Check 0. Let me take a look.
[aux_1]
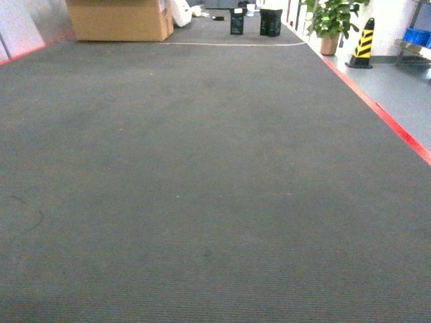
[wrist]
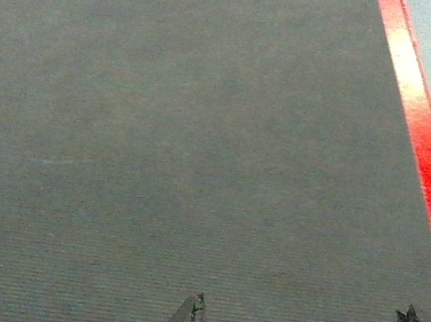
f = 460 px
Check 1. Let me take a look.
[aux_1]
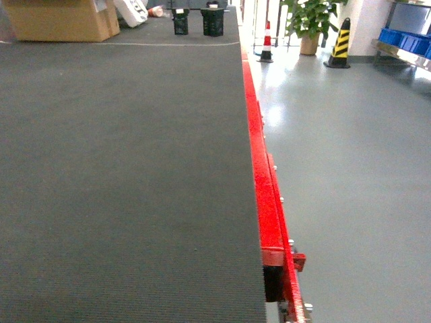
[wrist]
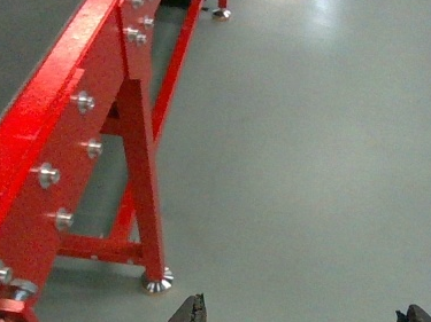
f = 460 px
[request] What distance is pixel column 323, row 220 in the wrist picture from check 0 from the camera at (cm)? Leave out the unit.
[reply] 30
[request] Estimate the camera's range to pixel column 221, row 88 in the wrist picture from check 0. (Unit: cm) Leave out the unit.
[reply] 40
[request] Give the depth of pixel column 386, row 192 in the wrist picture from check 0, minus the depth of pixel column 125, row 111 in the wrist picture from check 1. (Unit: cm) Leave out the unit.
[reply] -38
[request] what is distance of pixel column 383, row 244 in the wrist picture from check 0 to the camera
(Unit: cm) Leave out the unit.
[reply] 29
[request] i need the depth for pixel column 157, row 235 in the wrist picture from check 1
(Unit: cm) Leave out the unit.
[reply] 98
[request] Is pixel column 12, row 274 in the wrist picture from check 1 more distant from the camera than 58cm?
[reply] no
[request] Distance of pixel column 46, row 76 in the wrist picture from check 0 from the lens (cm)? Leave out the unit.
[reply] 40
